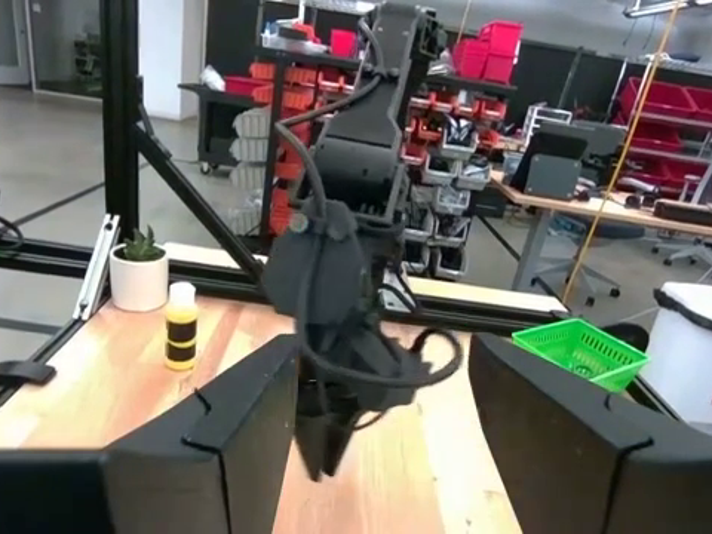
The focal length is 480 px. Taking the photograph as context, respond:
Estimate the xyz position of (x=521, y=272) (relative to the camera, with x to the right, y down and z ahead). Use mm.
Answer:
(900, 29, 2663)

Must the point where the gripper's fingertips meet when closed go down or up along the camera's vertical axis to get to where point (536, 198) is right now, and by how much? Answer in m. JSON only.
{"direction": "up", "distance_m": 0.331}

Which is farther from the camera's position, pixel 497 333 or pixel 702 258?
pixel 702 258

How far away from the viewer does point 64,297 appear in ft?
7.08

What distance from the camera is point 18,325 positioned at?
1.90m

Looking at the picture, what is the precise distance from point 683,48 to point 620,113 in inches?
37.77

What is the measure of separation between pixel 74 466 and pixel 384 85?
0.41 meters

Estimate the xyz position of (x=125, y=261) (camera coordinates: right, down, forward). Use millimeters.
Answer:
(-296, -7, 604)

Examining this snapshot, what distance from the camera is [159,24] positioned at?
185.44 inches

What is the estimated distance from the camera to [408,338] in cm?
68.9

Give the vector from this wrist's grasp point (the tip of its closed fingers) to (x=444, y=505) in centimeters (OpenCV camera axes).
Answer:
(7.2, 19.2, 31.7)

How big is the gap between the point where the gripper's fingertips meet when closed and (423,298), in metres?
0.68

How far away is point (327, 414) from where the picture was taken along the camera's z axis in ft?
1.15

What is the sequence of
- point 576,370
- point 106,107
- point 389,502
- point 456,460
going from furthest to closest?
point 576,370 → point 106,107 → point 456,460 → point 389,502

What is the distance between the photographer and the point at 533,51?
4.68 m

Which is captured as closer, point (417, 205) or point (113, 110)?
point (113, 110)

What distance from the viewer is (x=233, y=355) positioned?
58.2cm

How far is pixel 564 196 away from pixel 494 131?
1.431 ft

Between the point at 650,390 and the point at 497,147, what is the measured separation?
5.921 ft

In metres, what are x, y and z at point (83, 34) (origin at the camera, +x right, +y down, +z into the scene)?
(-3.082, -2.628, 5.292)

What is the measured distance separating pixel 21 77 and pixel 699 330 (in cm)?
659.8

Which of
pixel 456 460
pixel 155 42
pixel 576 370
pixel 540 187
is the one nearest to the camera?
pixel 456 460

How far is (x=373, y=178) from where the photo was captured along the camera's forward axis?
1.140ft

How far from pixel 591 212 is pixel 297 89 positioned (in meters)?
1.51

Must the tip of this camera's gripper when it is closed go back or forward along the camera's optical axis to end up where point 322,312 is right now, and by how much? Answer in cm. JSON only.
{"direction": "forward", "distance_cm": 17.4}

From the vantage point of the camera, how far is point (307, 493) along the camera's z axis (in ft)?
1.36

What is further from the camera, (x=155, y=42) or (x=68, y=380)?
(x=155, y=42)
